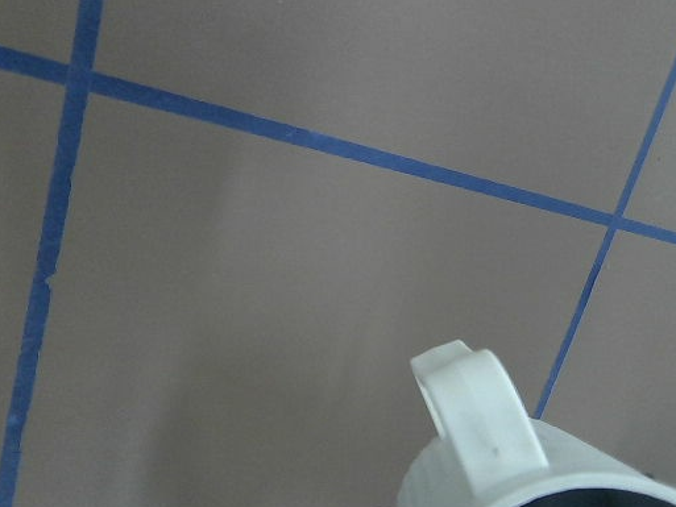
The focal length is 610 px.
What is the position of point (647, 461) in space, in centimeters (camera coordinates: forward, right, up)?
(60.9, 31.9, -21.5)

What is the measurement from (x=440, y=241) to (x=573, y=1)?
0.18m

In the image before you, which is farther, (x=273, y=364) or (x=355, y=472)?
(x=355, y=472)

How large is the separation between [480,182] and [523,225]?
0.06m

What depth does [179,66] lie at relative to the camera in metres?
0.31

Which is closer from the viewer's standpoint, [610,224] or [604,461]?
[604,461]

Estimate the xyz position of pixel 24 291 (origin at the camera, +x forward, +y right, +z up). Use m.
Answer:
(0.317, -0.158, -0.019)

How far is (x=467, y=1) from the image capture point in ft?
1.20

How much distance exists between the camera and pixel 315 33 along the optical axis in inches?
13.22

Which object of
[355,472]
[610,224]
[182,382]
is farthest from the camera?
[610,224]

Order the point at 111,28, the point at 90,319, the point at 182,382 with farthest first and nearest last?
the point at 182,382 > the point at 90,319 > the point at 111,28

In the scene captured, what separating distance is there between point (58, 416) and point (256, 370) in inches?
4.43

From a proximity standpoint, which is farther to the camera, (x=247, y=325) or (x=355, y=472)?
(x=355, y=472)

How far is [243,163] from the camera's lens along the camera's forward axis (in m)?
0.34

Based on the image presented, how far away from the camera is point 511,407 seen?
0.14m

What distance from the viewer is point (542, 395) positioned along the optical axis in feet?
1.66

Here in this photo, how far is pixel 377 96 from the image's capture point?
1.187ft

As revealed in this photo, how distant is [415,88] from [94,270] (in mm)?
209

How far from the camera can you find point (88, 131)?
1.006ft

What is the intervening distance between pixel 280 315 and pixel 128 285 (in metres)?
0.09

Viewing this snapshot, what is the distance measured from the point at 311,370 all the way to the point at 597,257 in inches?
9.82

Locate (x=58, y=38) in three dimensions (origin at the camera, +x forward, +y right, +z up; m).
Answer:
(0.290, -0.127, 0.098)

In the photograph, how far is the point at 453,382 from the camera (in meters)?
0.14
